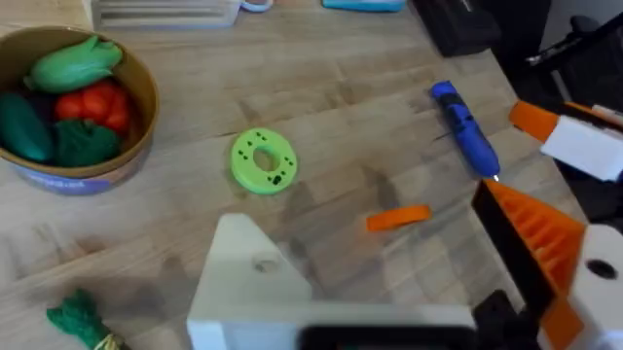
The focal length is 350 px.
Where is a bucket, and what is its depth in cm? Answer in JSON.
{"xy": [26, 44], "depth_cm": 31.0}
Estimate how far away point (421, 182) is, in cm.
60.5
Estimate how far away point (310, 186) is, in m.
0.500
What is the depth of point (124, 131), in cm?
36.5
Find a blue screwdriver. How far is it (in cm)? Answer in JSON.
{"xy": [474, 146], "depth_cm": 65.6}
